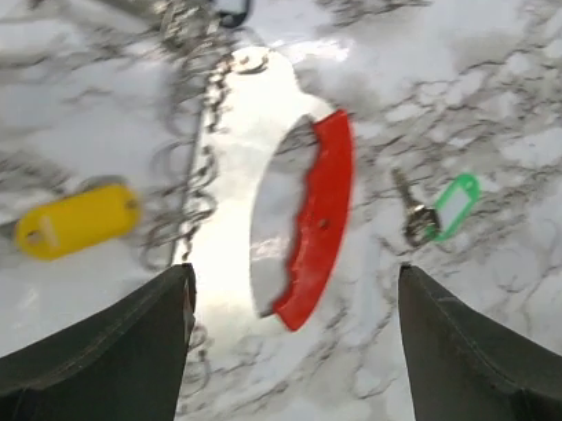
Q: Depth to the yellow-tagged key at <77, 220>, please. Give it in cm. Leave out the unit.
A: 22.5
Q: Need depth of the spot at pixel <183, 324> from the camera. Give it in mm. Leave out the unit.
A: 139
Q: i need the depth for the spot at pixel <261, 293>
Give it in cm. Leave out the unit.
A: 27.7
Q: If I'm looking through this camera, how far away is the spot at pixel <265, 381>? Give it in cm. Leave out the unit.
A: 29.0
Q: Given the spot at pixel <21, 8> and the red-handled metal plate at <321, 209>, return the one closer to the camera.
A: spot at pixel <21, 8>
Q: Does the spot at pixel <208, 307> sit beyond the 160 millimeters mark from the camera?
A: Yes.
